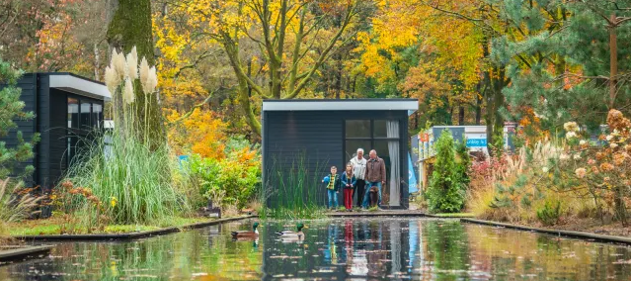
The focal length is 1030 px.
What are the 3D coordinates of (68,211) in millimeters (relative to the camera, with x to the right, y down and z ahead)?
(-4216, 1206, 17492)

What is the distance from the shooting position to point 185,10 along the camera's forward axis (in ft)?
116

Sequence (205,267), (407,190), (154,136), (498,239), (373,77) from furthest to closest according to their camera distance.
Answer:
(373,77) → (407,190) → (154,136) → (498,239) → (205,267)

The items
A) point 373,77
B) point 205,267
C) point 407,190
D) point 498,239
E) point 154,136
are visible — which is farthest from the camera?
point 373,77

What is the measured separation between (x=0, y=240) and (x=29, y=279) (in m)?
4.02

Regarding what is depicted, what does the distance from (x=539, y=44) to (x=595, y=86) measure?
4.14 feet

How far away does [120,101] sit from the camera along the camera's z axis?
63.5ft

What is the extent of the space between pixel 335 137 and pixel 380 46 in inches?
189

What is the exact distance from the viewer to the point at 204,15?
33955mm

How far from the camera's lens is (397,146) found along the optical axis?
33709 millimetres

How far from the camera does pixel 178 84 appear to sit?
44790 millimetres

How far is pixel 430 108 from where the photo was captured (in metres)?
55.2

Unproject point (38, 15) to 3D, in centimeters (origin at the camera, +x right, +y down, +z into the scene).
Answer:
(-949, -427, 3501)

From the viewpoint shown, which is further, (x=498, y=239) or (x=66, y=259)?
(x=498, y=239)

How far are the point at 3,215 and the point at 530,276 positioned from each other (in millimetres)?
7838

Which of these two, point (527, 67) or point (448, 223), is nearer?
point (448, 223)

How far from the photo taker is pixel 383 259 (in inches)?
446

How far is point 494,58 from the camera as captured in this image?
61.3 feet

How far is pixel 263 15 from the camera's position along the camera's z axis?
3537cm

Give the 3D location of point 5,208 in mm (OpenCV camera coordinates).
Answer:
(-4157, 907, 13725)

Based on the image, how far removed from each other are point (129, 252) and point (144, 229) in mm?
4232

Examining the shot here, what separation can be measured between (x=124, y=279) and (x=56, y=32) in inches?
1138

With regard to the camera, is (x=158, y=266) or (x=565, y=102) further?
(x=565, y=102)
